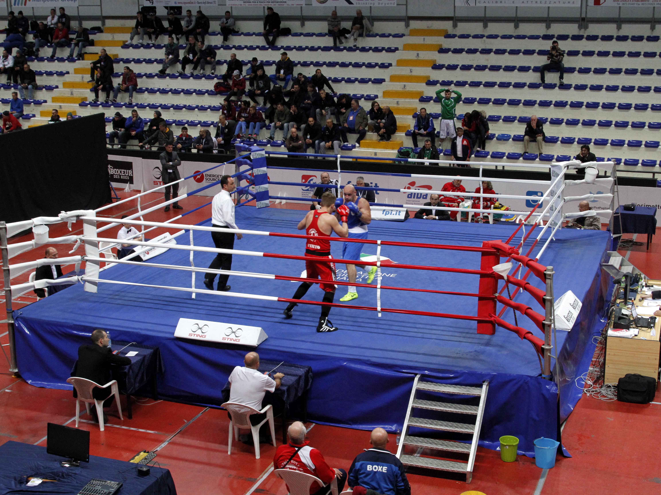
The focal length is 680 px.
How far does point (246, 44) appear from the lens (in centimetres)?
1998

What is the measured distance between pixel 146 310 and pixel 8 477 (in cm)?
272

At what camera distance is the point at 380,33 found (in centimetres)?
1884

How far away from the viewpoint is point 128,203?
15431 mm

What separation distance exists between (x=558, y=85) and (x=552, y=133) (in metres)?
1.36

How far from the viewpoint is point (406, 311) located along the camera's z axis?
6395mm

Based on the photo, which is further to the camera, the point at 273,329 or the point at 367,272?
the point at 367,272

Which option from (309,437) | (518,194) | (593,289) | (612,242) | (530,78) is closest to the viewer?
(309,437)

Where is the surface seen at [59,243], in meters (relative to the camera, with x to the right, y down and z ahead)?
(-4.33, -0.06, 10.93)

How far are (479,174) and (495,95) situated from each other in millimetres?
5358

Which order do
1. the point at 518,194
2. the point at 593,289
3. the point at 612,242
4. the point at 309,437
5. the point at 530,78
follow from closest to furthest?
the point at 309,437 < the point at 593,289 < the point at 612,242 < the point at 518,194 < the point at 530,78

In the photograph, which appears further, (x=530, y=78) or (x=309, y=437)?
(x=530, y=78)

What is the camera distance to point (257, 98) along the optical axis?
18.1 m

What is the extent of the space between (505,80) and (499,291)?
10819 mm

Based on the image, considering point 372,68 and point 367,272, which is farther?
point 372,68

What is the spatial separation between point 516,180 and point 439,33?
8489 millimetres

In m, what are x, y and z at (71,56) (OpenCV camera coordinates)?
(-8.10, -6.00, 21.39)

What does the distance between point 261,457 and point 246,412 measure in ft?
1.53

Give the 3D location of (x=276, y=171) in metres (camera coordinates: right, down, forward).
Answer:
(-1.21, -1.72, 15.34)

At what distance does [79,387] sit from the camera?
21.0ft

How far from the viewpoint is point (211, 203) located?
11.3 m

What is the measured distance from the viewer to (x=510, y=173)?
1350 cm

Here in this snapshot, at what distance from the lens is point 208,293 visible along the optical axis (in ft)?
23.9
